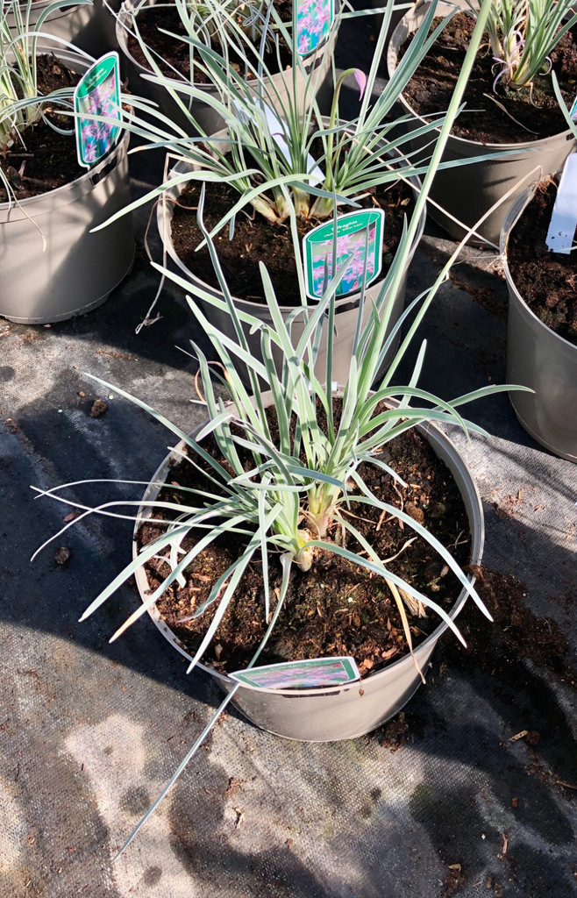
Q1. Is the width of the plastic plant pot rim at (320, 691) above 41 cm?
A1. No

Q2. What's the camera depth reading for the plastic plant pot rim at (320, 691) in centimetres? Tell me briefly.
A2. The camera is 52.1 cm from the plastic plant pot rim at (320, 691).

